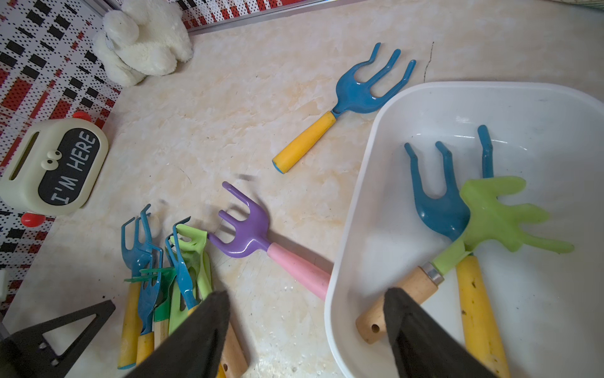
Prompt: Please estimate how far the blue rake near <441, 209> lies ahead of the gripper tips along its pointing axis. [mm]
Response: Something like 112 millimetres.

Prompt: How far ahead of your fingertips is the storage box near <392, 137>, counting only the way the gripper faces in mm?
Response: 171 millimetres.

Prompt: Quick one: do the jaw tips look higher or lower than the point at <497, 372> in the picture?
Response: In the picture, the jaw tips appear higher than the point at <497, 372>.

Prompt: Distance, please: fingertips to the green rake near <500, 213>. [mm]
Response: Something like 182 millimetres.

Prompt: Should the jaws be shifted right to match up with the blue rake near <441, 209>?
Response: yes

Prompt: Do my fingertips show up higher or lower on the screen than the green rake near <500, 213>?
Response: The fingertips are lower in the camera image.

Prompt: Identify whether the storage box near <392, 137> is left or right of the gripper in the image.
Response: Confirmed: right.

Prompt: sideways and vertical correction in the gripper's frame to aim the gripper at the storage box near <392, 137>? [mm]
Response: It's 97 millimetres to the right and 28 millimetres up in the gripper's frame.

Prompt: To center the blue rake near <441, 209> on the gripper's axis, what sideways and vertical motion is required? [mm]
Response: To center the blue rake near <441, 209> on the tool axis, the gripper moves 132 millimetres to the right and 22 millimetres down.

